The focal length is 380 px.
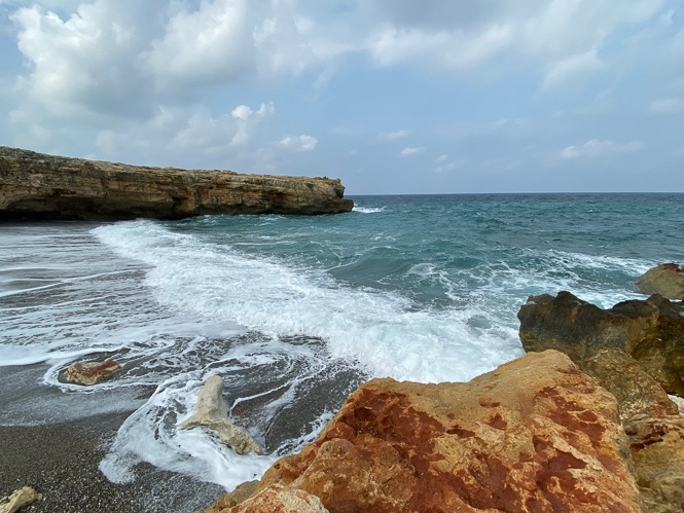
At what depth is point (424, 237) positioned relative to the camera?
68.5ft

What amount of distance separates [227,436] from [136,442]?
38.0 inches

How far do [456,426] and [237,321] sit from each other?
232 inches

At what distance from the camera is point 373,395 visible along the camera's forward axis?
8.59ft

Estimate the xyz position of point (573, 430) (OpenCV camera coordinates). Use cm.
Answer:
(137, 103, 222)

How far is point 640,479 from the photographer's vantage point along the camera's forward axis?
2.38 meters

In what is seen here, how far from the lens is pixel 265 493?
1554mm

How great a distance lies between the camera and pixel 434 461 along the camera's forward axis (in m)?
2.10

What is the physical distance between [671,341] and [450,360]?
3.01 m

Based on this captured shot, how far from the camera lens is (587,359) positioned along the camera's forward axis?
4.70m

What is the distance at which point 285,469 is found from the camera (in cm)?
223

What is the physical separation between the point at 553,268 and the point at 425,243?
6.54 meters

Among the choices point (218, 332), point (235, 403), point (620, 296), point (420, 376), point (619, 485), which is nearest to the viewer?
point (619, 485)

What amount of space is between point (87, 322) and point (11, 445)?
359cm

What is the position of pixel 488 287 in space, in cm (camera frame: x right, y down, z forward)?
(410, 88, 1065)

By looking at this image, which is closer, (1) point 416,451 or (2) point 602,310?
(1) point 416,451

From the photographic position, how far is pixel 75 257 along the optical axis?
1316 cm

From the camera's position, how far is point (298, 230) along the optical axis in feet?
83.2

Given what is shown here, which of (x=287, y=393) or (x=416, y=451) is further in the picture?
(x=287, y=393)

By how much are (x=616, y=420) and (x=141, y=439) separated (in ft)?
13.8

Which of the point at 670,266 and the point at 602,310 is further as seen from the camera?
the point at 670,266

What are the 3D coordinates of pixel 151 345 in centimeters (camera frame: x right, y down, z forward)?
(-311, 147, 608)

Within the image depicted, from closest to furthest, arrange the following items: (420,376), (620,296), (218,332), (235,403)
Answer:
(235,403)
(420,376)
(218,332)
(620,296)
